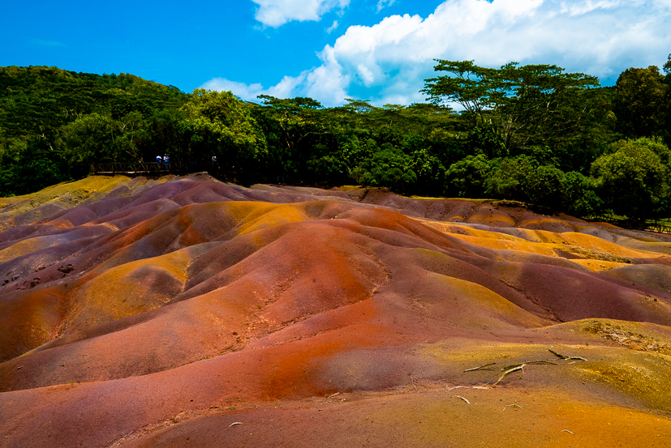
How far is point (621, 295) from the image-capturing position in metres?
20.7

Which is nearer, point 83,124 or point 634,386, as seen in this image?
point 634,386

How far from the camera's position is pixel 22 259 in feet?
113

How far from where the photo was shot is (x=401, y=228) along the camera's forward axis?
31083 mm

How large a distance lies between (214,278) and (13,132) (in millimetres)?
75851

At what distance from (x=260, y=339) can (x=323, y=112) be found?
2480 inches

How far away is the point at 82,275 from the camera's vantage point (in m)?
30.3

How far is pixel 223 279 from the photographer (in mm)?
23672

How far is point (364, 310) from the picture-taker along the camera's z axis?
63.5 ft

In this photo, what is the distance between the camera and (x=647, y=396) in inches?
392

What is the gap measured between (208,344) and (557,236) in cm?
3666

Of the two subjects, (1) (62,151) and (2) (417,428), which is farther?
(1) (62,151)

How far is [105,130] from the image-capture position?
69959 mm

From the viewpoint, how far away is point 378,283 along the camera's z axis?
22862 mm

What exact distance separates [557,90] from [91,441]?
7212 centimetres

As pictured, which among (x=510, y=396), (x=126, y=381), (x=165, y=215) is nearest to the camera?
(x=510, y=396)

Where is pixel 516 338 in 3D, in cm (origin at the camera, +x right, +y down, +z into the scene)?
(700, 443, 1590)

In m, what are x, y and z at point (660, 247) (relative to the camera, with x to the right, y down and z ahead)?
(31.26, 2.26, 39.00)

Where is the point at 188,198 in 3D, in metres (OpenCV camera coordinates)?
(-17.04, -2.87, 51.06)

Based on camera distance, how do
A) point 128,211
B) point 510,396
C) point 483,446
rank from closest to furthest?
point 483,446 → point 510,396 → point 128,211

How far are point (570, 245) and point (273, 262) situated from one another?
94.0ft

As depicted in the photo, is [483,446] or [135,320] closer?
[483,446]

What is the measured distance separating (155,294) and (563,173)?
51.2 m
